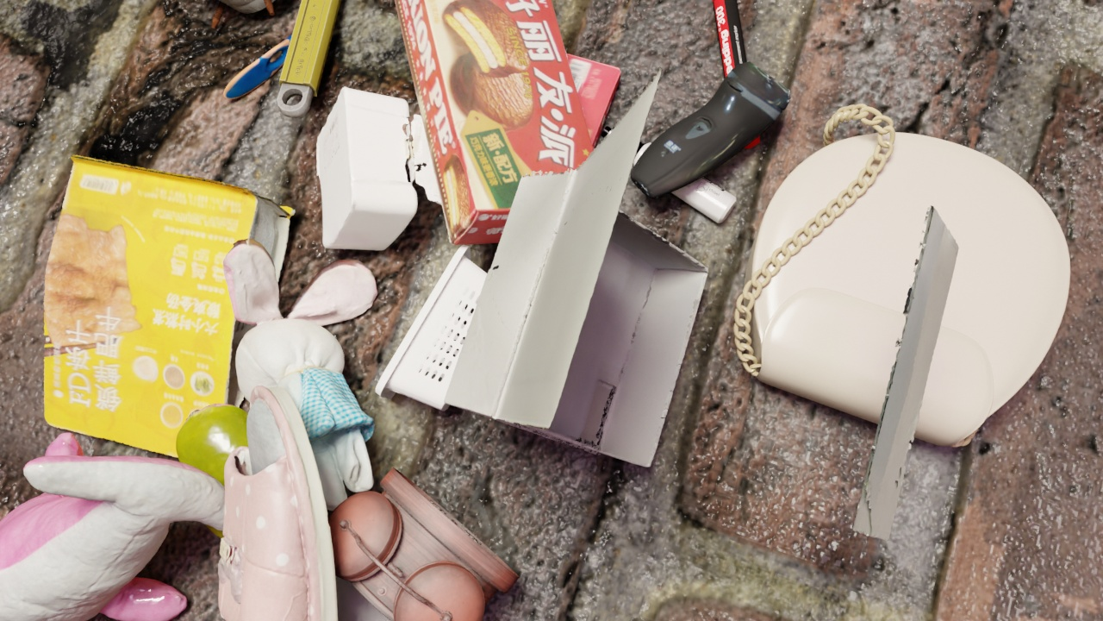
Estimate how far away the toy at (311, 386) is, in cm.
60.3
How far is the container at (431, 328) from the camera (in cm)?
61.4
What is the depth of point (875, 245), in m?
0.53
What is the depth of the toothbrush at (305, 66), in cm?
72.2
